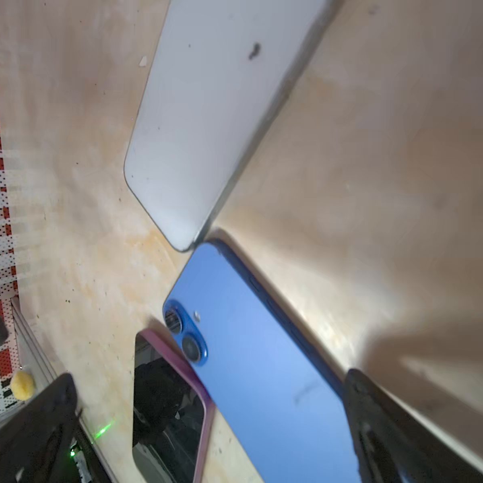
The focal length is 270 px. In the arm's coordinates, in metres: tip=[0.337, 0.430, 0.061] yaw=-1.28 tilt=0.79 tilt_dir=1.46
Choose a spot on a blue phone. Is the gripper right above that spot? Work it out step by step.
Blue phone: pixel (271, 384)
Where the gripper would land: (261, 342)
Gap right in the image ≈ 0.006 m
Gap up in the image ≈ -0.018 m
Image right, in the arm's axes = (cos(yaw), sin(yaw)) = (cos(-1.28), sin(-1.28)) = (0.287, -0.958)
Image up, in the arm's axes = (-sin(yaw), cos(yaw)) = (0.958, 0.287)
Move = gap right × image right + gap up × image up = 0.006 × (0.287, -0.958) + (-0.018) × (0.958, 0.287) = (-0.016, -0.011) m
New position = tip + move = (0.337, 0.430) + (-0.016, -0.011) = (0.321, 0.419) m
Length of the move = √((-0.016)² + (-0.011)²) = 0.019 m
Lined up (within 0.02 m)? 0.019 < 0.02, so yes
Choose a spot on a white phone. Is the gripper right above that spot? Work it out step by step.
White phone: pixel (234, 51)
Where the gripper would land: (261, 342)
Gap right in the image ≈ -0.012 m
Gap up in the image ≈ 0.113 m
Image right, in the arm's axes = (cos(yaw), sin(yaw)) = (cos(-1.28), sin(-1.28)) = (0.287, -0.958)
Image up, in the arm's axes = (-sin(yaw), cos(yaw)) = (0.958, 0.287)
Move = gap right × image right + gap up × image up = -0.012 × (0.287, -0.958) + 0.113 × (0.958, 0.287) = (0.105, 0.044) m
New position = tip + move = (0.337, 0.430) + (0.105, 0.044) = (0.442, 0.474) m
Length of the move = √(0.105² + 0.044²) = 0.114 m
Lined up (within 0.02 m)? 0.114 ≥ 0.02, so no
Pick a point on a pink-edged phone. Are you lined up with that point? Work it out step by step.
Pink-edged phone: pixel (172, 401)
Where the gripper would land: (261, 342)
Gap right in the image ≈ -0.063 m
Gap up in the image ≈ -0.066 m
Image right, in the arm's axes = (cos(yaw), sin(yaw)) = (cos(-1.28), sin(-1.28)) = (0.287, -0.958)
Image up, in the arm's axes = (-sin(yaw), cos(yaw)) = (0.958, 0.287)
Move = gap right × image right + gap up × image up = -0.063 × (0.287, -0.958) + (-0.066) × (0.958, 0.287) = (-0.081, 0.041) m
New position = tip + move = (0.337, 0.430) + (-0.081, 0.041) = (0.256, 0.471) m
Length of the move = √((-0.081)² + 0.041²) = 0.091 m
Lined up (within 0.02 m)? 0.091 ≥ 0.02, so no
